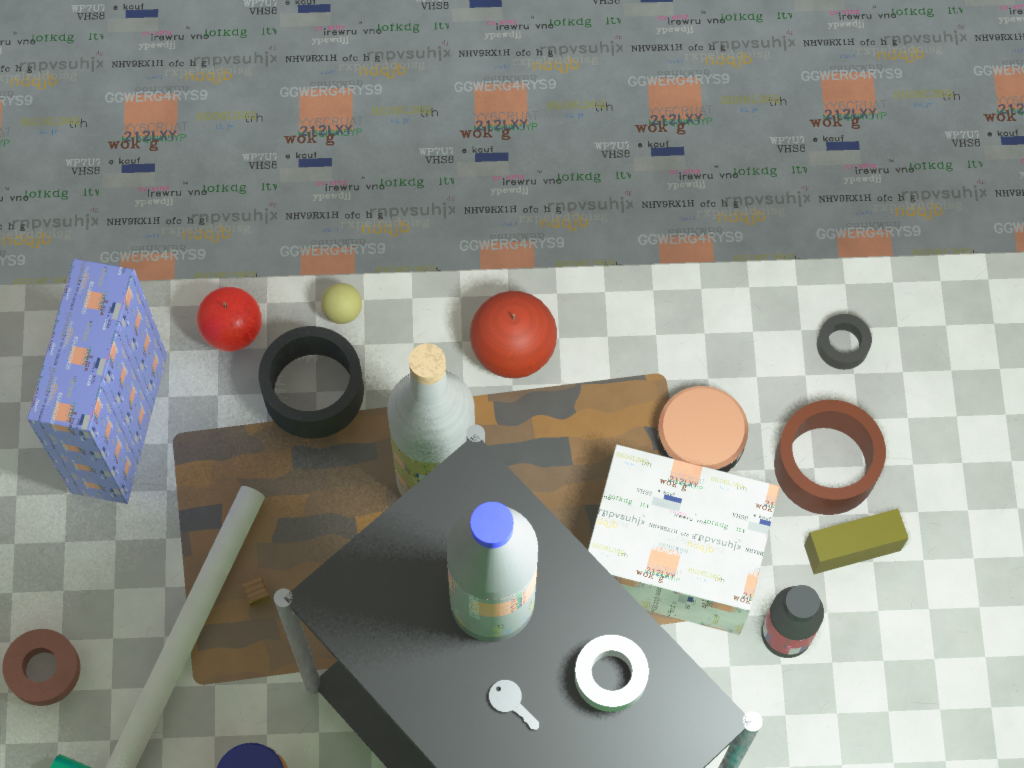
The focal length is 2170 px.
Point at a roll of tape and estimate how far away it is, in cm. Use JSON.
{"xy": [29, 650], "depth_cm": 198.3}
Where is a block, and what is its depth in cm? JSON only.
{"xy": [256, 592], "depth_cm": 200.3}
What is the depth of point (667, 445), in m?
2.042
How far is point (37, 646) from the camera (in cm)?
198.5
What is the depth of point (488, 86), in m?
3.140
